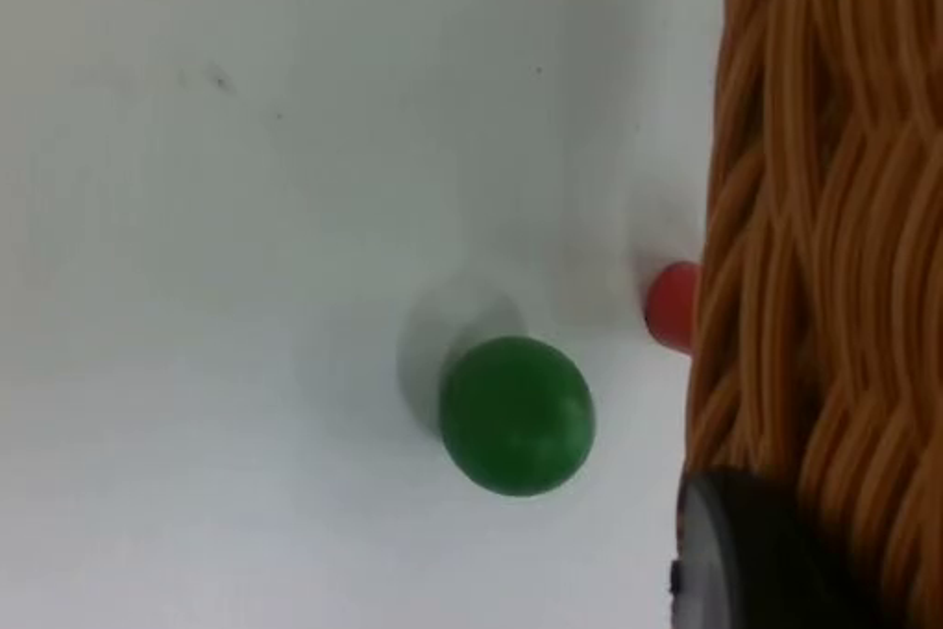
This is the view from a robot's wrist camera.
In comparison with the red cylinder, is the green ball positioned left or right in the photo? Format: JSON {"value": "left"}
Is the green ball too wide to fit in a gripper that opens to 9 cm? Format: JSON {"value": false}
